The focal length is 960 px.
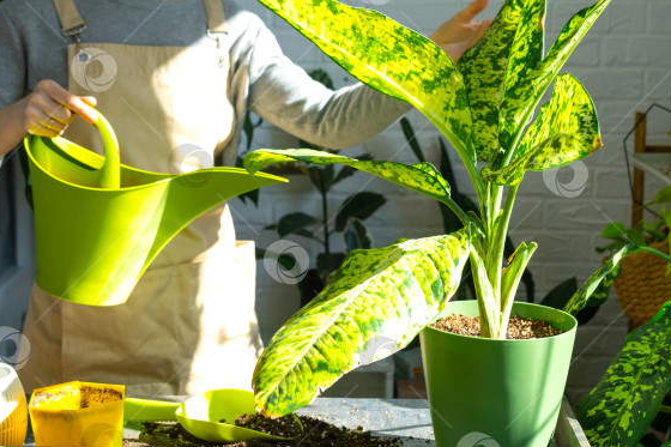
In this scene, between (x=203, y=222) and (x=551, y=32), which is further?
(x=551, y=32)

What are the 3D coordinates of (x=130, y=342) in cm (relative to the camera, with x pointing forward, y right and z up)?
(156, -33, -19)

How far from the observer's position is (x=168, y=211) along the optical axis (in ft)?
3.14

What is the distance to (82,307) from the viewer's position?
1.55 meters

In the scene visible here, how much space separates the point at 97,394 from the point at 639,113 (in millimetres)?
1886

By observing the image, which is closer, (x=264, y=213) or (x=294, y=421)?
(x=294, y=421)

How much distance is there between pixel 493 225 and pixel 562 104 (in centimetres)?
13

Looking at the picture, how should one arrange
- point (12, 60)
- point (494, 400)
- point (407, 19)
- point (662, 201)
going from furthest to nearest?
1. point (407, 19)
2. point (662, 201)
3. point (12, 60)
4. point (494, 400)

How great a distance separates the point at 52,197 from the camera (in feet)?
3.11

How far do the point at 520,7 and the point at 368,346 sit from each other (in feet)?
1.29

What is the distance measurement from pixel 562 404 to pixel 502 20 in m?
0.43

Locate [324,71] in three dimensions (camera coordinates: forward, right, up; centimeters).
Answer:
(265, -3, 42)

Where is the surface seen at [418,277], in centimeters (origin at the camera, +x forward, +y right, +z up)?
(79, 7, -4)

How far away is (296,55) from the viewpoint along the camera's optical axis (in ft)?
8.85

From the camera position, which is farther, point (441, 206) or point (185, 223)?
point (441, 206)

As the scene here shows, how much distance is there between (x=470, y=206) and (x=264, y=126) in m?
0.62

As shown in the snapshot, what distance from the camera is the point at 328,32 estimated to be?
85 centimetres

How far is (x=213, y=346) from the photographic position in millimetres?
1604

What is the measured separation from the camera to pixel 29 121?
108 cm

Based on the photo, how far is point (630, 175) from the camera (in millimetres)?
2699

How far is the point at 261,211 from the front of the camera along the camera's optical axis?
2775 mm

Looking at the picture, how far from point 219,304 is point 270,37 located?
49 centimetres

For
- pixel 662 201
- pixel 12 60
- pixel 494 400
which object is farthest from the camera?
pixel 662 201
